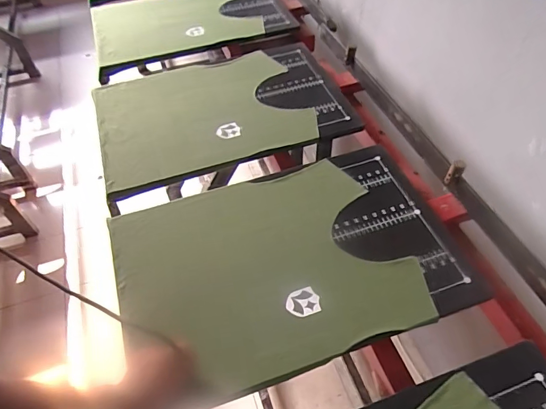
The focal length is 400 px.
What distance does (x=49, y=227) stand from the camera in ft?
5.770

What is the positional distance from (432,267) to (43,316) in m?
1.446

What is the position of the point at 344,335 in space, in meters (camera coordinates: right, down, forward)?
(0.113, 0.207, 0.628)

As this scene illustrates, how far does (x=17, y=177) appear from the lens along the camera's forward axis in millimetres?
1777

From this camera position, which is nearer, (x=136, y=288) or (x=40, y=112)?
(x=136, y=288)

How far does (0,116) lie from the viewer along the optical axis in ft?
7.073

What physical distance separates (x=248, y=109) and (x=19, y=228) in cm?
122.1

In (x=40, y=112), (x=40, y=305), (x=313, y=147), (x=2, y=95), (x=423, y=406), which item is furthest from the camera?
(x=40, y=112)

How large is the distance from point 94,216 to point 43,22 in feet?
4.065

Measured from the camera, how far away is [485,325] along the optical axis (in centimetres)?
122.1

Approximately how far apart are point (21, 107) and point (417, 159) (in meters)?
2.450

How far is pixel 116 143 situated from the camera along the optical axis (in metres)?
0.928

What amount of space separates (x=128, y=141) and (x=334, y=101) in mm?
496

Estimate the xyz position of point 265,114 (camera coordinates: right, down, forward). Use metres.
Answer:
(-0.019, -0.214, 0.971)

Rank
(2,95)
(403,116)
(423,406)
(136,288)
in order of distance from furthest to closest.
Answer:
1. (2,95)
2. (403,116)
3. (136,288)
4. (423,406)

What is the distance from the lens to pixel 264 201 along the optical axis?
804mm

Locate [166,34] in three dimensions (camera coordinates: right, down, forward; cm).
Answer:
(-31.1, -49.4, 120.1)

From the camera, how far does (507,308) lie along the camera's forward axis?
0.674m

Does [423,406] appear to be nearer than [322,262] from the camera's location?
Yes

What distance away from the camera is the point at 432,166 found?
88.1 cm

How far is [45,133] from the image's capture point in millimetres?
2501

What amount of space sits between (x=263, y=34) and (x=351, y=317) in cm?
90.9

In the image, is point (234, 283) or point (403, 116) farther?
point (403, 116)
